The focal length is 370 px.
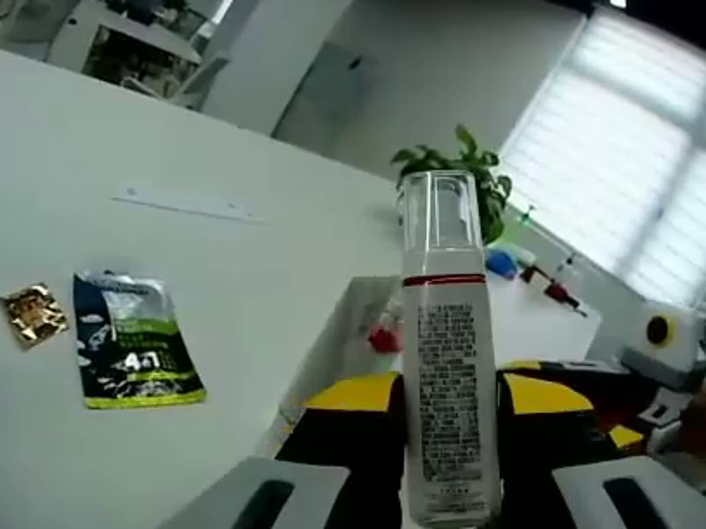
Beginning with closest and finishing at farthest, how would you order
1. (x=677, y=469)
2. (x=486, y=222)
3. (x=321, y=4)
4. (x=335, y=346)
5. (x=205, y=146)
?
(x=335, y=346) → (x=205, y=146) → (x=486, y=222) → (x=677, y=469) → (x=321, y=4)

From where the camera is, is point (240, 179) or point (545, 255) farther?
point (545, 255)

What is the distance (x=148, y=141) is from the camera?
0.666 m

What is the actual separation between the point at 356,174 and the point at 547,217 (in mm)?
1515

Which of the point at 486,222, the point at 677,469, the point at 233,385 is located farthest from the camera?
the point at 677,469

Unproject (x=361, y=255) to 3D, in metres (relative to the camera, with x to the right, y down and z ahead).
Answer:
(0.018, -0.018, 0.783)

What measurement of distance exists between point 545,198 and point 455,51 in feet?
4.910

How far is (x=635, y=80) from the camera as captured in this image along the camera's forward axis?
175.3cm

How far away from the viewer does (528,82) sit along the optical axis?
225.6 centimetres

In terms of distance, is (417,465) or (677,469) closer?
(417,465)

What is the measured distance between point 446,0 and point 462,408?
364.7 cm

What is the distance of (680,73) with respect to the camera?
1511 mm

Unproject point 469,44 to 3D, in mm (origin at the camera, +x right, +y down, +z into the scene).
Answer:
(900, -1828, 2549)

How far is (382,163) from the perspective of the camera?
304.5cm

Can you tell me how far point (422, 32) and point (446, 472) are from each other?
3529 millimetres

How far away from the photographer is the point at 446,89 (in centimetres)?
267.7

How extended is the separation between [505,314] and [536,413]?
0.891 meters

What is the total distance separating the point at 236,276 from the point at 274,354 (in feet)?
0.453

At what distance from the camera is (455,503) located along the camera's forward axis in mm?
89

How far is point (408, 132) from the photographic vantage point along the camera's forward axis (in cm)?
289.4

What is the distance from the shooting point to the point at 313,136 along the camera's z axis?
354.6 cm

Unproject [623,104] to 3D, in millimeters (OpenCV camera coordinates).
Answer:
(1819, -1070, 1835)

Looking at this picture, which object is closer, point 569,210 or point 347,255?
point 347,255
